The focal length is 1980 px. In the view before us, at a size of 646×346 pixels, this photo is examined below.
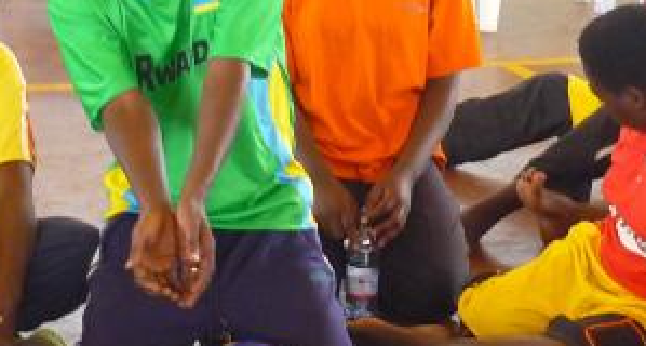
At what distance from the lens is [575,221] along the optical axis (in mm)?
4925

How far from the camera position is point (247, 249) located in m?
4.02

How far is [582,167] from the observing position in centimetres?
524

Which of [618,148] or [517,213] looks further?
[517,213]

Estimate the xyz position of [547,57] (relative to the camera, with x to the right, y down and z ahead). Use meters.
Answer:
(0.82, -0.42, 7.26)

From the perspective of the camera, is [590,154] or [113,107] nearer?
[113,107]

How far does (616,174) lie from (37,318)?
129 centimetres

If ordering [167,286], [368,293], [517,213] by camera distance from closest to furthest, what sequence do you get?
1. [167,286]
2. [368,293]
3. [517,213]

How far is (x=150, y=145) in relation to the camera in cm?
378

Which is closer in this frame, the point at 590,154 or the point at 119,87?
the point at 119,87

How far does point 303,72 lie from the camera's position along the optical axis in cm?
468

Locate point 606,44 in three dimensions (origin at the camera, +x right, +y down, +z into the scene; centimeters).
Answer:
(58, -27, 411)

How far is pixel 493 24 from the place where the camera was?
25.3ft

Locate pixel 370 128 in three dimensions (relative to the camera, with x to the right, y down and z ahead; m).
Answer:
(0.11, -0.10, 4.69)

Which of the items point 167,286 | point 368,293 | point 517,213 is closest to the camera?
point 167,286

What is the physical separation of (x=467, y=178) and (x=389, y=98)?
44.2 inches

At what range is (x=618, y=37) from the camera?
409 centimetres

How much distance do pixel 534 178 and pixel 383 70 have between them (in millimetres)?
513

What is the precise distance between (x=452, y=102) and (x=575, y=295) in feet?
2.26

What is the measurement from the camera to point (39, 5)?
7970 mm

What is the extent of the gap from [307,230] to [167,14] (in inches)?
21.3

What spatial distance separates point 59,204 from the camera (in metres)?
5.41

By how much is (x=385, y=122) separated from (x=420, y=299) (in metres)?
0.43
